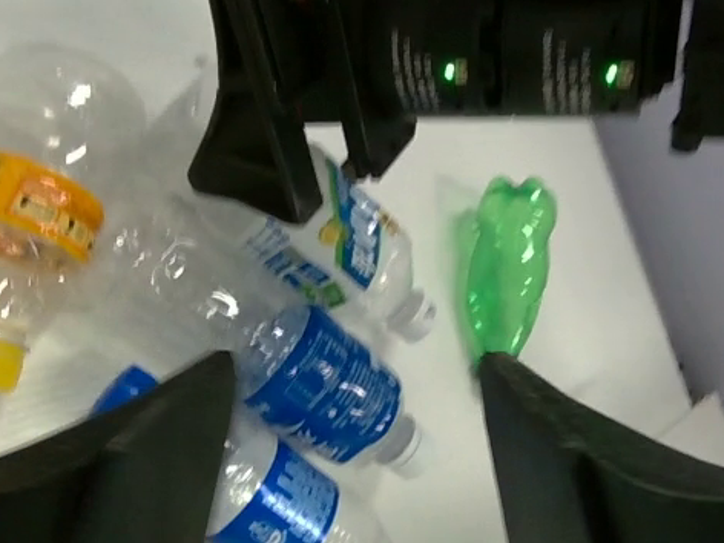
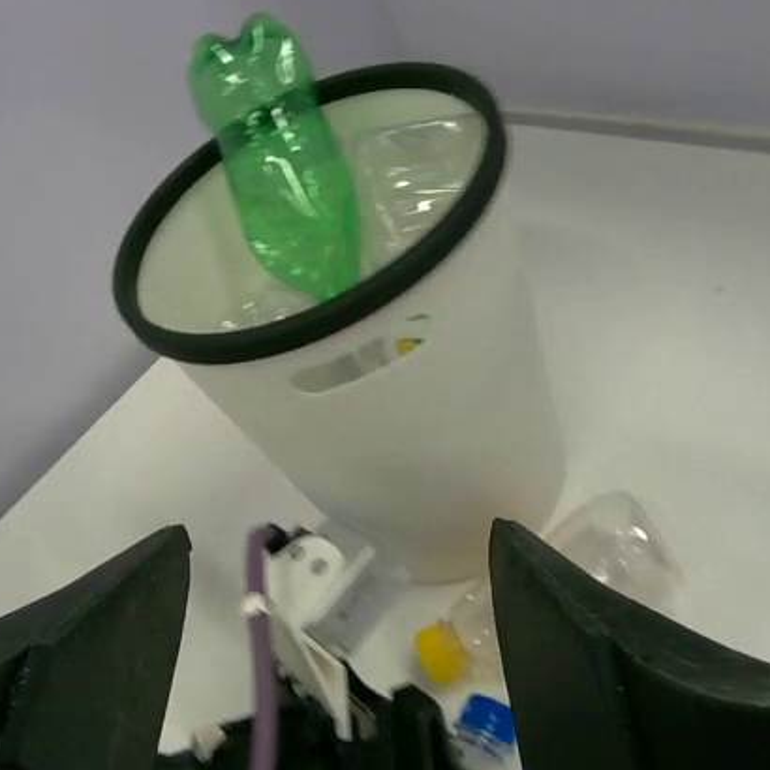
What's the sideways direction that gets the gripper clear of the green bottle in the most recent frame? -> Right
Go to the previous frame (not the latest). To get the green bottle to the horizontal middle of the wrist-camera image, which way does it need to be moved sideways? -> Left
